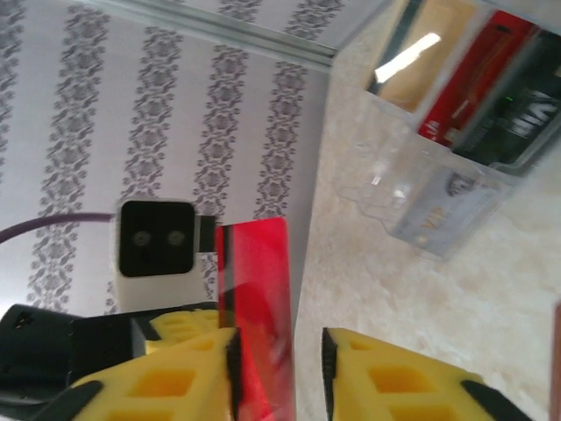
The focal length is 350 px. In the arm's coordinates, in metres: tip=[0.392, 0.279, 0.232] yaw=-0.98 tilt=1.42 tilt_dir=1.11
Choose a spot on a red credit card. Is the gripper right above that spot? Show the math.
Red credit card: at (505, 34)
Spot straight below the gripper: (283, 344)
Offset right in the picture ≈ 0.018 m
Offset up in the picture ≈ 0.203 m
Picture right, in the arm's axes = (cos(yaw), sin(yaw)) = (cos(-0.98), sin(-0.98)) = (0.557, -0.830)
Picture up, in the arm's axes = (-sin(yaw), cos(yaw)) = (0.830, 0.557)
Move = offset right × picture right + offset up × picture up = 0.018 × (0.557, -0.830) + 0.203 × (0.830, 0.557) = (0.179, 0.098) m
Goal = tip + move = (0.392, 0.279) + (0.179, 0.098) = (0.571, 0.377) m
Distance to move = √(0.179² + 0.098²) = 0.204 m
Lined up (within 0.02 m)? 0.204 ≥ 0.02, so no
